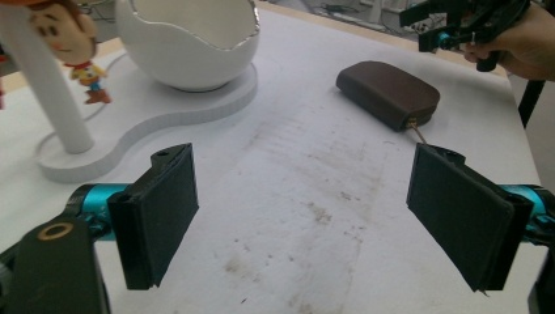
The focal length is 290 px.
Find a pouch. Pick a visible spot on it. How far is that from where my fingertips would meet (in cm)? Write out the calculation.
Where the fingertips would meet: at (301, 175), depth ≈ 11.4 cm
Pouch: at (388, 93), depth ≈ 31.2 cm
Forward = object depth - fingertip depth = 31.2 - 11.4 = 19.8 cm
Right of the fingertips ≈ 11.2 cm
Down from the fingertips ≈ -7.7 cm
Straight-line distance = √(forward² + right² + down²) = √(19.8² + 11.2² + (-7.7)²) = 24.0 cm
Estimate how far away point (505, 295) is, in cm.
18.5
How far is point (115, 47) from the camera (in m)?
0.412
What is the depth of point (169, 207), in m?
0.083
